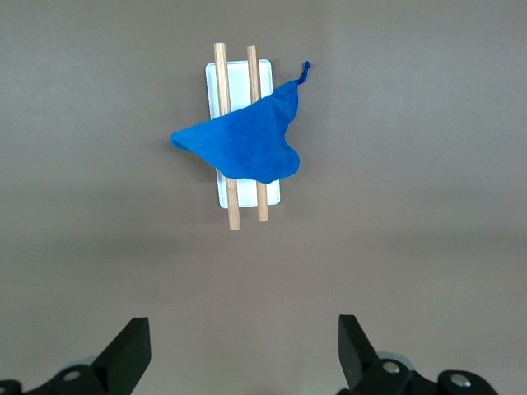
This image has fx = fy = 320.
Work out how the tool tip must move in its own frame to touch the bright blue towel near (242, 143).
Left 20 millimeters, up 114 millimeters, forward 255 millimeters.
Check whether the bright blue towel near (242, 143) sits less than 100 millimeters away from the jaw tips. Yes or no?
No.
